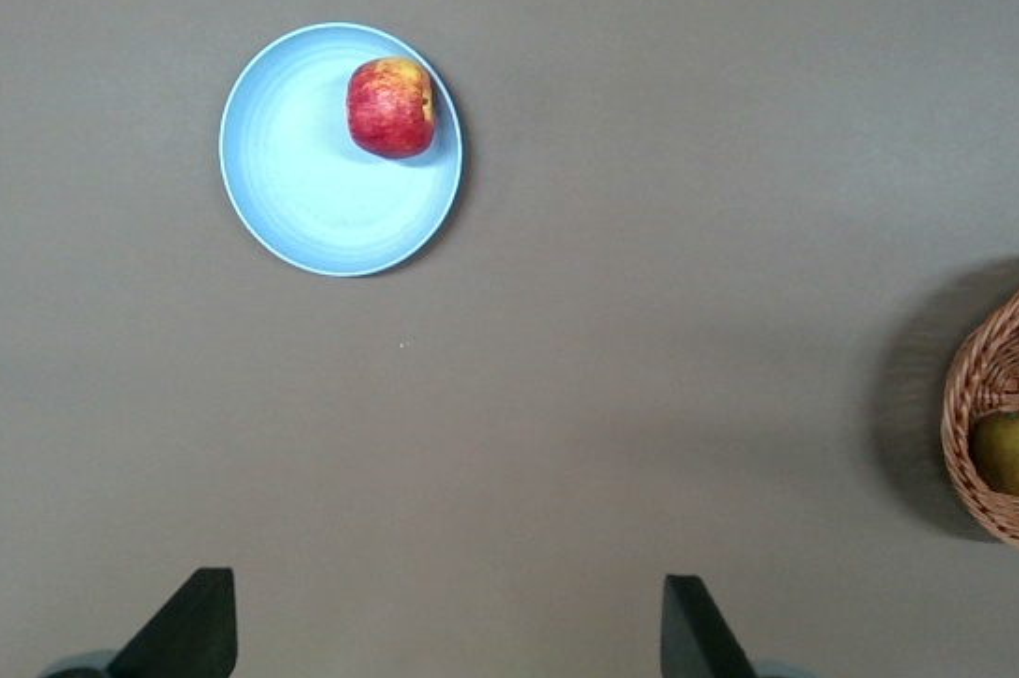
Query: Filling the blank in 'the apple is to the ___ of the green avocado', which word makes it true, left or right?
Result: left
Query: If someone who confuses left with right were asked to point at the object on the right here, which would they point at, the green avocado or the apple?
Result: the apple
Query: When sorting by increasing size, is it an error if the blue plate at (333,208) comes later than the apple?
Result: no
